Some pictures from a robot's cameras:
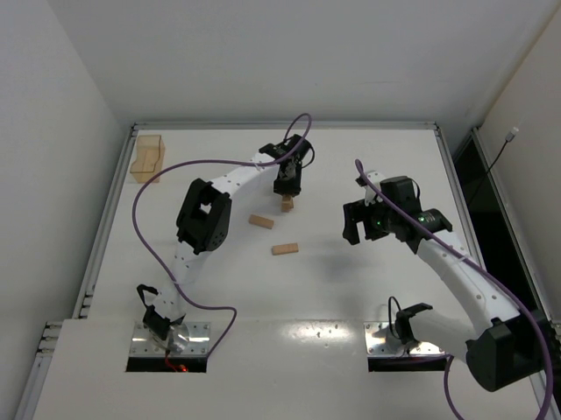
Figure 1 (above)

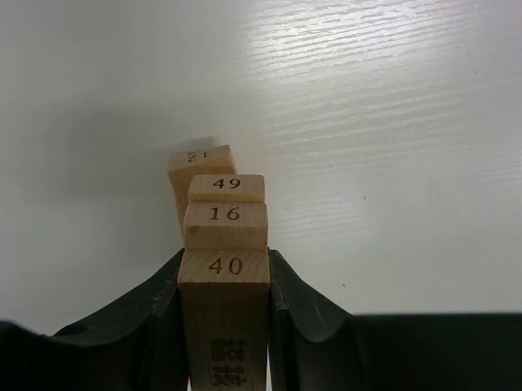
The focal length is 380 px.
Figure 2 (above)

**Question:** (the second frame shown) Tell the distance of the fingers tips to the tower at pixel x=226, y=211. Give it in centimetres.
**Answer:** approximately 3.4 cm

